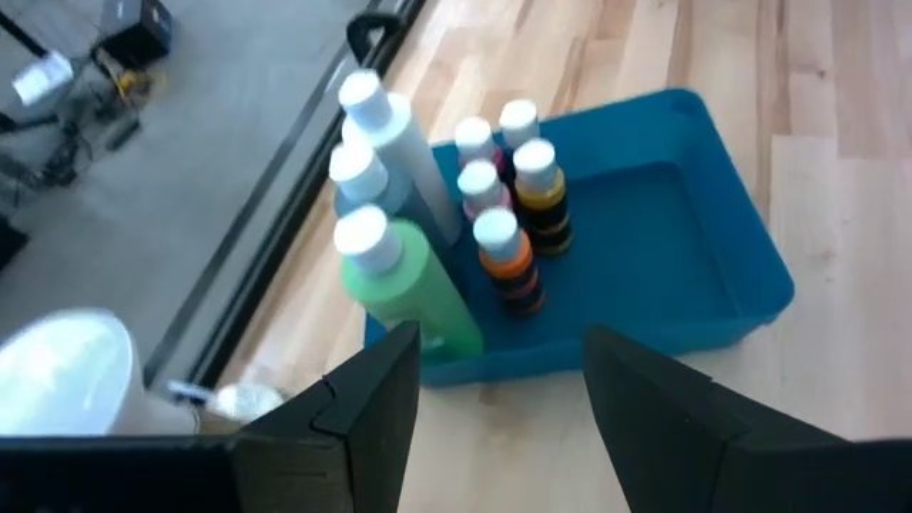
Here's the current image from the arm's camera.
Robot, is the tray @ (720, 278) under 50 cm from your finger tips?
Yep
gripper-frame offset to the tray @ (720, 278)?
17.3 cm to the right; 6.7 cm down; 20.5 cm forward
